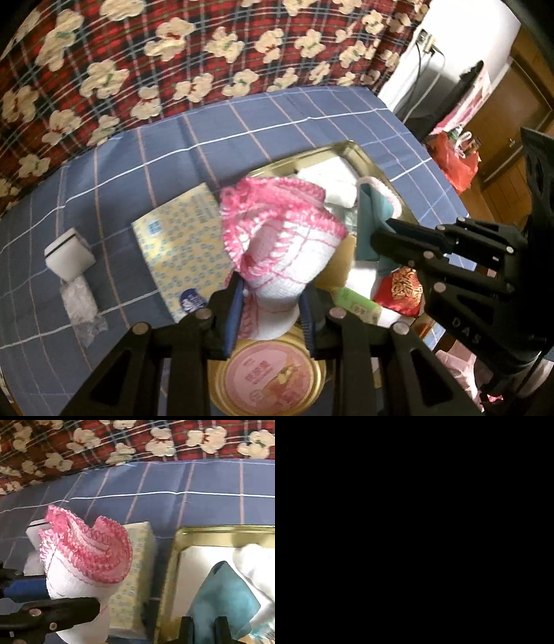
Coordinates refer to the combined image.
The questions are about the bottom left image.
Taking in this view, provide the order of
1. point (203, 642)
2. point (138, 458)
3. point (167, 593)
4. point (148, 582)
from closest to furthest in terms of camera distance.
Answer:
point (203, 642), point (167, 593), point (148, 582), point (138, 458)

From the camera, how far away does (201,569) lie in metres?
0.256

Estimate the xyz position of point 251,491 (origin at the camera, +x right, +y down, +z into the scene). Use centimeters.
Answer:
(18.0, -7.1, 32.9)

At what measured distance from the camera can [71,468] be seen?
52.5cm

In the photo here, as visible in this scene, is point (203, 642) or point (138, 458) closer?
point (203, 642)

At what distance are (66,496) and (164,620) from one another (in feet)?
1.252

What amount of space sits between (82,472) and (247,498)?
38.3 centimetres

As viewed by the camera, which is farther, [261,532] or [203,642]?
[261,532]

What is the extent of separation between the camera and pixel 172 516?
345mm

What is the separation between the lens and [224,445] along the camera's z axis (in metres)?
0.393

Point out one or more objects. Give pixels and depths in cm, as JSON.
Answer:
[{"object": "teal cloth", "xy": [217, 602], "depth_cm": 10.9}]

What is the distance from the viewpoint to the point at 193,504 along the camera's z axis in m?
0.347

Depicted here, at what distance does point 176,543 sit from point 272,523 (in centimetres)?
14.9

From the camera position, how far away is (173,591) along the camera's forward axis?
0.776ft

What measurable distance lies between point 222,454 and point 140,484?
0.171 metres

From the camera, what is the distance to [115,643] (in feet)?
0.775

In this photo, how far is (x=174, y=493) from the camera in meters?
0.378

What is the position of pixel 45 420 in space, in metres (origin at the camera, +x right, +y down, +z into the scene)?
(-0.207, -0.231, 0.405)
